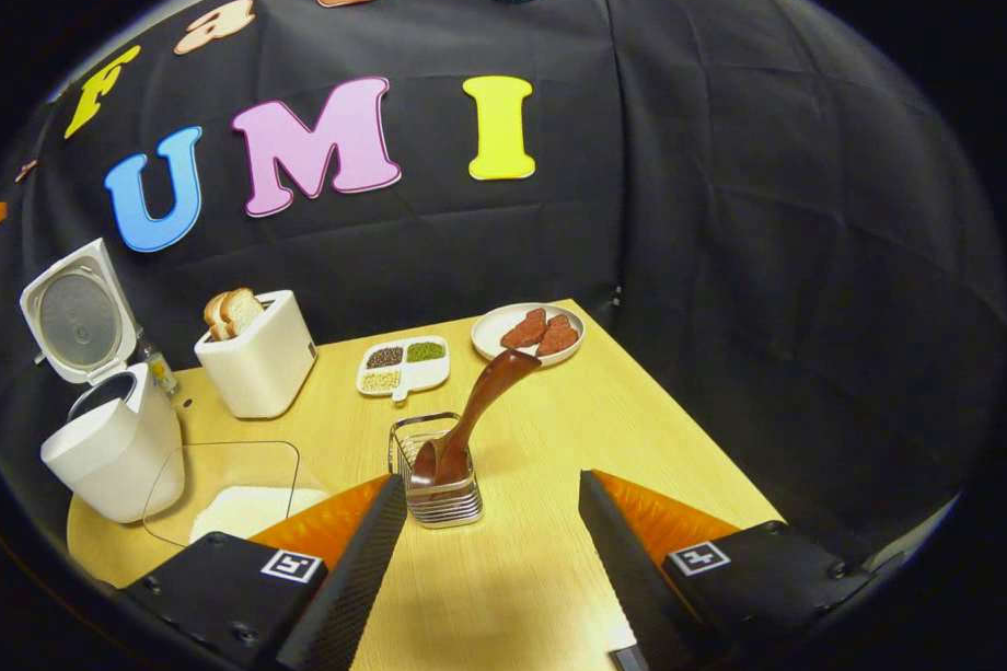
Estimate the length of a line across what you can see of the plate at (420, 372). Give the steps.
Actual size: about 16.4 cm
Edges: (355, 379), (449, 360)
Size in pixels = sqrt((449 - 355)^2 + (379 - 360)^2) = 96 px
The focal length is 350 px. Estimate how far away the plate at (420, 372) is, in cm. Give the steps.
Depth = focal length * actual size / size in pixels = 350 * 16.4 / 96 = 59.8 cm
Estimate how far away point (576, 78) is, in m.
0.63
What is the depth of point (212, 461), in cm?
30.4
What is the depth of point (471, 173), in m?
0.70
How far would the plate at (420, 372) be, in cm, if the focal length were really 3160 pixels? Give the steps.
Depth = focal length * actual size / size in pixels = 3160 * 16.4 / 96 = 539.8 cm
